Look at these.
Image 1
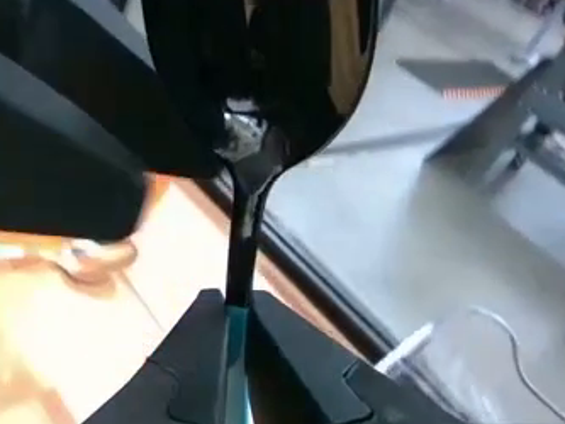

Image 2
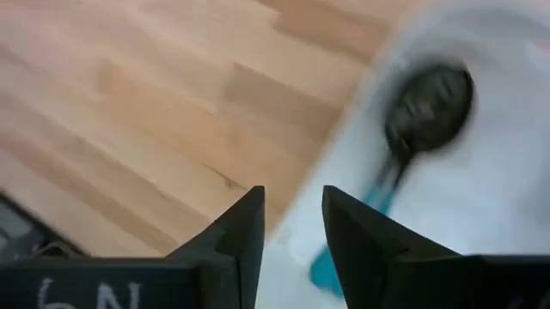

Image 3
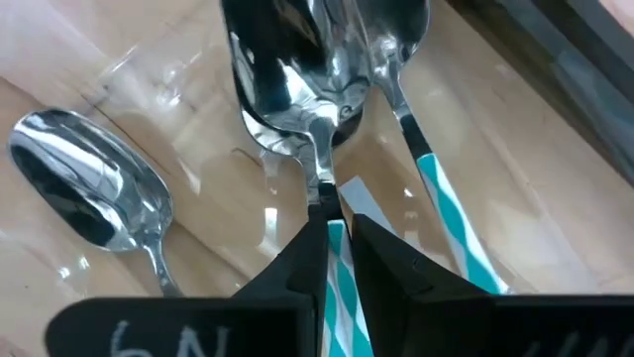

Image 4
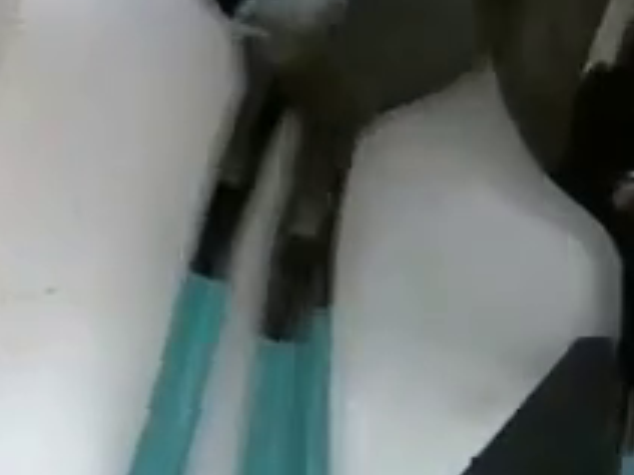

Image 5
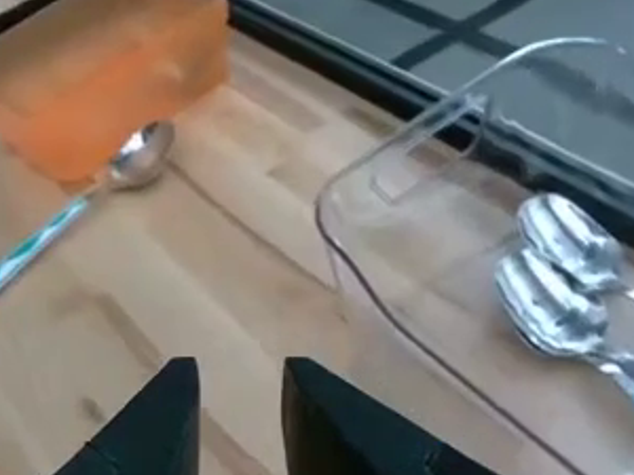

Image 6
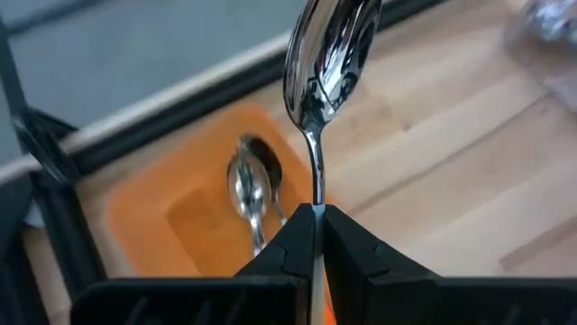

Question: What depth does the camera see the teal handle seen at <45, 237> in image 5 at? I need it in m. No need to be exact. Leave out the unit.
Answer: 0.44

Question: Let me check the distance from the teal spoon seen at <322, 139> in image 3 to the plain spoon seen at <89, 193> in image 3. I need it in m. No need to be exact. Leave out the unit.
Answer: 0.08

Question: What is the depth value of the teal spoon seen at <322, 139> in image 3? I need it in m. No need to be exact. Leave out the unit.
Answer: 0.10

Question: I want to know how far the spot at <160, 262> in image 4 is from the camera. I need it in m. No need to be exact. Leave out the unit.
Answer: 0.11

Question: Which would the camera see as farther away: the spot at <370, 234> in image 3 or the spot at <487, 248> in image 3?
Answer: spot at <487, 248> in image 3

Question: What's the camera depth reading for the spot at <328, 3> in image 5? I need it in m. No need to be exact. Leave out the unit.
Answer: 2.31

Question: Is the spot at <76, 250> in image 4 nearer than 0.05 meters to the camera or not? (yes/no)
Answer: no

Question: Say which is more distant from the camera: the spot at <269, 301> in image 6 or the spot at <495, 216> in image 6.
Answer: spot at <495, 216> in image 6

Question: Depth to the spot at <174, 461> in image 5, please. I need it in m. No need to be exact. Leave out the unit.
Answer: 0.07

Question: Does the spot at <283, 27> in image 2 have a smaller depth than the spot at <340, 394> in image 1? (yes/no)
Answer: no

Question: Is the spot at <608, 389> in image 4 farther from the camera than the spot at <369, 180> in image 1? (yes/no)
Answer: no

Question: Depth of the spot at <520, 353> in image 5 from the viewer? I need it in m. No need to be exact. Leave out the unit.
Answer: 0.35

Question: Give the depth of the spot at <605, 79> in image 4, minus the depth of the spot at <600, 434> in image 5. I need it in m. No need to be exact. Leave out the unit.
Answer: -0.23

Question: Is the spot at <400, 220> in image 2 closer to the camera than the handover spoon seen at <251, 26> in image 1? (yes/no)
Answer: no

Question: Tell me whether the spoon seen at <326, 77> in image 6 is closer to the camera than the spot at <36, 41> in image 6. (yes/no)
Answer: yes

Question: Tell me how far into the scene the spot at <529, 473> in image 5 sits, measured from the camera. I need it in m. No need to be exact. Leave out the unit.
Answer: 0.31

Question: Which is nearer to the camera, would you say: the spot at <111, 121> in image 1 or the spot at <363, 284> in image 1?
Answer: spot at <111, 121> in image 1

